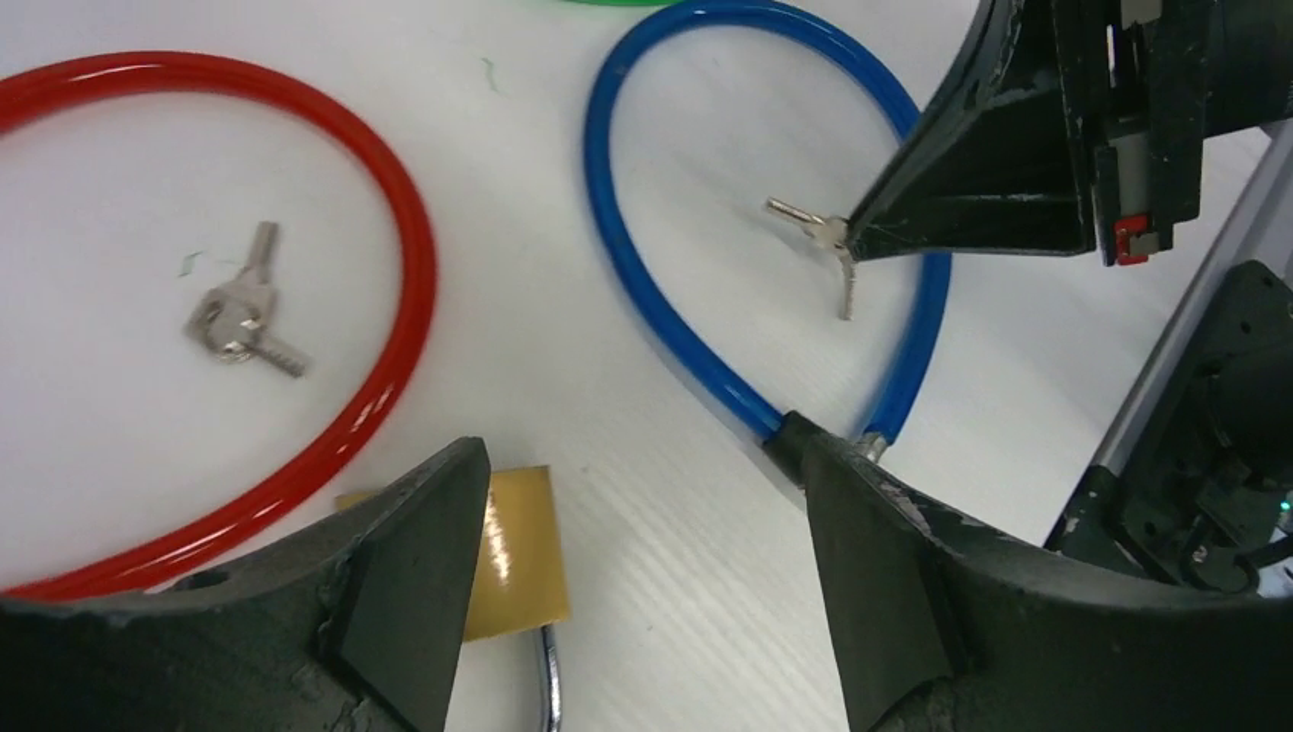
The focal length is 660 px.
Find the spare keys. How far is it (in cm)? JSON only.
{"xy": [238, 313], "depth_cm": 21.6}
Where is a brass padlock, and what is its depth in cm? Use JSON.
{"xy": [519, 557], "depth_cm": 20.7}
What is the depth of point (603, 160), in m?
0.27
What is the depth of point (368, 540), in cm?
8.7
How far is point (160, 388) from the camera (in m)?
0.21
